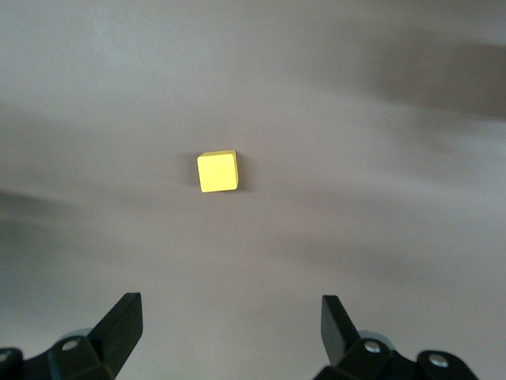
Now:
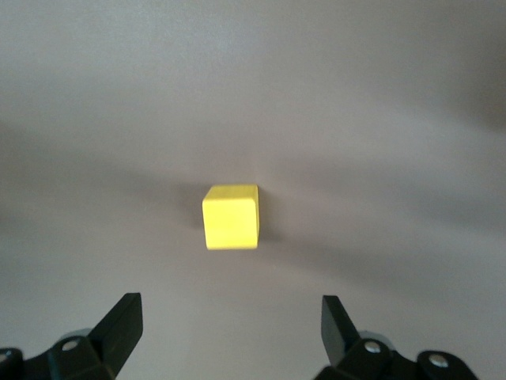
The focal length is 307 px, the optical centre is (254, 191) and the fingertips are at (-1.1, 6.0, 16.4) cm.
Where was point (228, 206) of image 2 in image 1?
[215, 159]
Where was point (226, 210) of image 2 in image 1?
[214, 163]
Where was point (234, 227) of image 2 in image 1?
[220, 176]
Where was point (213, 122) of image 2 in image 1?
[201, 106]
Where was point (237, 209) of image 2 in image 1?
[222, 162]
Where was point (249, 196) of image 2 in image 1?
[229, 153]
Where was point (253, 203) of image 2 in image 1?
[232, 157]
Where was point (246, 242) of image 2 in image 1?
[229, 186]
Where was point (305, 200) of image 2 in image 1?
[270, 159]
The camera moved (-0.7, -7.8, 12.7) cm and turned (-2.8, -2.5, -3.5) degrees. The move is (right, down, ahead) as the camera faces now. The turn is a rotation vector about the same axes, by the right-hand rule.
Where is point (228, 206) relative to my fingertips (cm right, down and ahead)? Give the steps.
In image 1: (215, 159)
Lens distortion: small
Corrected for the turn = (215, 159) rotated by (2.8, 2.5, 3.5) degrees = (231, 142)
Disparity in y = 142 - 206 = -64 px
Pixels from centre = 142 - 191 = -49 px
Depth = (focal length · move down - pixels from centre · move ahead) / disparity = (307 · (-7.8) - (-49) · 12.7) / (-64) = (-2394.6 - (-622.3)) / (-64) = -1772.3 / (-64) = 27.7 cm
Right of the camera = (x - centre x) · depth / focal length = (228 - 254) · 27.7 / 307 = -2.3 cm
Down from the camera = (y - centre y) · depth / focal length = (206 - 191) · 27.7 / 307 = 1.4 cm
From the fingertips = (right, down, depth) - fingertips = (-2.3, 1.4, 27.7) - (-1.1, 6.0, 16.4) = (-1.2, -4.6, 11.3) cm
Would closing now pinch that exact spot? no
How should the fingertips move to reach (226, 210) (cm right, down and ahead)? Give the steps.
In image 1: (214, 163)
Lens distortion: small
Corrected for the turn = (214, 163) rotated by (2.8, 2.5, 3.5) degrees = (230, 146)
Disparity in y = 146 - 210 = -64 px
Pixels from centre = 146 - 191 = -45 px
Depth = (focal length · move down - pixels from centre · move ahead) / disparity = (307 · (-7.8) - (-45) · 12.7) / (-64) = (-2394.6 - (-571.5)) / (-64) = -1823.1 / (-64) = 28.5 cm
Right of the camera = (x - centre x) · depth / focal length = (226 - 254) · 28.5 / 307 = -2.6 cm
Down from the camera = (y - centre y) · depth / focal length = (210 - 191) · 28.5 / 307 = 1.8 cm
From the fingertips = (right, down, depth) - fingertips = (-2.6, 1.8, 28.5) - (-1.1, 6.0, 16.4) = (-1.5, -4.2, 12.1) cm
Would closing now pinch that exact spot? no
